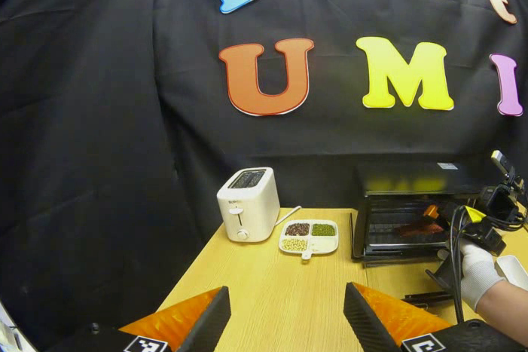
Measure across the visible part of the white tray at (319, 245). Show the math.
Real span ≈ 15.2 cm
Opposite edges: (279, 239), (338, 239)
Apparent span = 338 − 279 = 59 px
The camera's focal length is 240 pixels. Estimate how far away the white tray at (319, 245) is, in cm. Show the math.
Depth = focal length × real span ÷ apparent span = 240 × 15.2 ÷ 59 = 61.8 cm
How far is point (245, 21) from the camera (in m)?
0.612
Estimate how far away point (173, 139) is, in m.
0.765
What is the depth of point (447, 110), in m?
0.663
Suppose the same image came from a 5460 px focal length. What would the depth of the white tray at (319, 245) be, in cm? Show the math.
Depth = focal length × real span ÷ apparent span = 5460 × 15.2 ÷ 59 = 1406.6 cm
